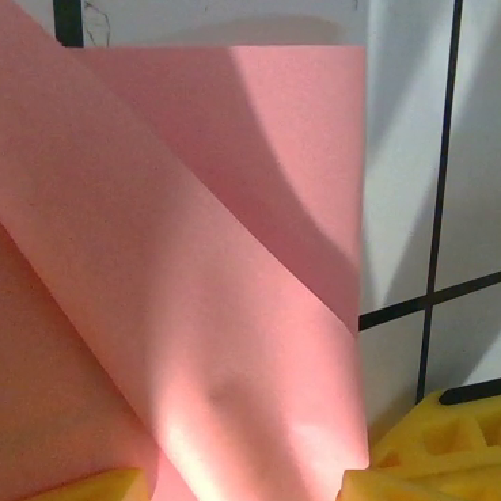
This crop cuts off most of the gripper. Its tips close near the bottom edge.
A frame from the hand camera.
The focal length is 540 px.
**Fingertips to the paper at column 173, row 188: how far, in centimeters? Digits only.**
5

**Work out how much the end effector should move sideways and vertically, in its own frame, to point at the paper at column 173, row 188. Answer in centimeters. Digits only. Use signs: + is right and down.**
(-1, -5)

